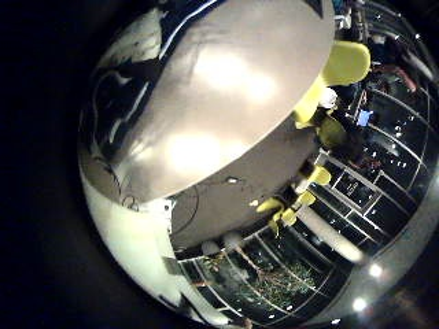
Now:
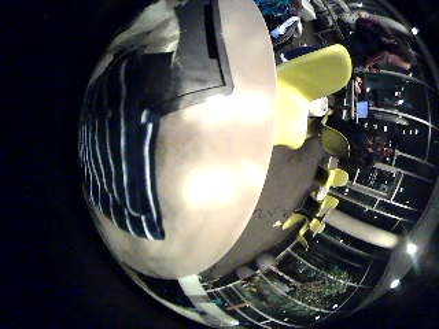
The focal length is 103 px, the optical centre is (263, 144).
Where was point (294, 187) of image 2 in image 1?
[280, 170]
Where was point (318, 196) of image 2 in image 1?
[298, 188]
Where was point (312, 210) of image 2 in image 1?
[290, 199]
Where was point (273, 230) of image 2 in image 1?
[248, 209]
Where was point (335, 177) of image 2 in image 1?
[318, 175]
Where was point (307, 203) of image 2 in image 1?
[287, 191]
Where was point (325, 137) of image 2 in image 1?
[326, 126]
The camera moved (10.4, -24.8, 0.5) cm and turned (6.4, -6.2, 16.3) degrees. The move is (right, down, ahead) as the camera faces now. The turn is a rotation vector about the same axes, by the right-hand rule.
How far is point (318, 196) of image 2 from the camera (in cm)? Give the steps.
In image 1: (298, 188)
Lens distortion: too large to triangulate
Depth: about 293.0 cm
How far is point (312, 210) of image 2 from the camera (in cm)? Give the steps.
In image 1: (290, 199)
Lens distortion: too large to triangulate
Depth: about 244.6 cm
